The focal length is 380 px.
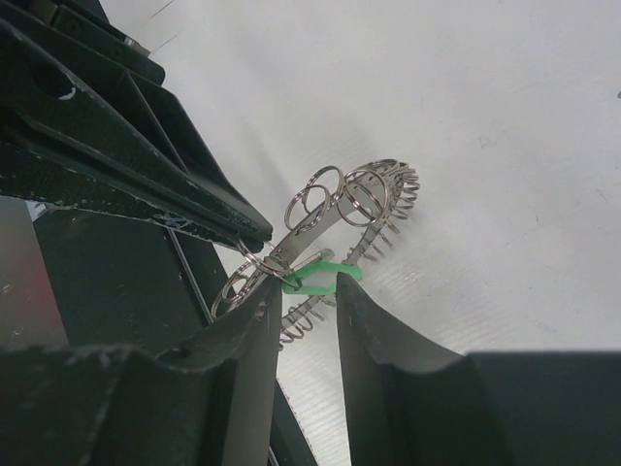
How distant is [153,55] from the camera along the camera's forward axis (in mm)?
387

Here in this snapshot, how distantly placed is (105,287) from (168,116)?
250 millimetres

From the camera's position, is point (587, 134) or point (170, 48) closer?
point (587, 134)

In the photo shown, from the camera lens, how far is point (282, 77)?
340 millimetres

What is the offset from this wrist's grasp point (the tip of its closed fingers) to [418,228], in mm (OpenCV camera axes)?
(82, -25, 135)

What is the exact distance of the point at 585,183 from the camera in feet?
0.85

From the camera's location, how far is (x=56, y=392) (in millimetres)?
31

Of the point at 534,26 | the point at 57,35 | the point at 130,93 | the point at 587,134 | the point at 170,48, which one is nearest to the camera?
the point at 57,35

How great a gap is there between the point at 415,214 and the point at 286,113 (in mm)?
144

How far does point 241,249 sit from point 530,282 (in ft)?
0.70

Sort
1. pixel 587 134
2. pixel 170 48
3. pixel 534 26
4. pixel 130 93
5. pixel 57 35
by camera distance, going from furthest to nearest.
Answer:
1. pixel 170 48
2. pixel 534 26
3. pixel 587 134
4. pixel 130 93
5. pixel 57 35

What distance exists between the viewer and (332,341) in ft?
0.94

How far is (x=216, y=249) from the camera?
1.073ft

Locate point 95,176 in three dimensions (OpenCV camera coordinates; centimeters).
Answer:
(-6.6, -1.9, 11.5)

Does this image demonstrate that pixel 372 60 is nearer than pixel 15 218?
Yes

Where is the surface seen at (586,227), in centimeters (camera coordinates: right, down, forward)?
(18.7, -0.7, 25.4)

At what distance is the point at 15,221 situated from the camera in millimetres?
394

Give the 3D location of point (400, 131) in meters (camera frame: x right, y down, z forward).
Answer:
(0.071, -0.085, 0.301)

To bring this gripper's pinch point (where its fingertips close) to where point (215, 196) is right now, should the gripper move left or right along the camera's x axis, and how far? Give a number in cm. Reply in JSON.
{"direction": "left", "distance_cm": 3.1}

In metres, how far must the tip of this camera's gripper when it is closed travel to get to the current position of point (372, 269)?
0.15

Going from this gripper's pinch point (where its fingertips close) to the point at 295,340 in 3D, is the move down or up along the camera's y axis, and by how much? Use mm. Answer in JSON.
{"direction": "down", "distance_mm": 62}

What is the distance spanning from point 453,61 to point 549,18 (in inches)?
2.91

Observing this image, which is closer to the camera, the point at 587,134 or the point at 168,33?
the point at 587,134

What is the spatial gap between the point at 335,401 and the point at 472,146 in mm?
217

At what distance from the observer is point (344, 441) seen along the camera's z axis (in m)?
0.27

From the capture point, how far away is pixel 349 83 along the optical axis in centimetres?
32.1

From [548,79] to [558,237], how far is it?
119 millimetres
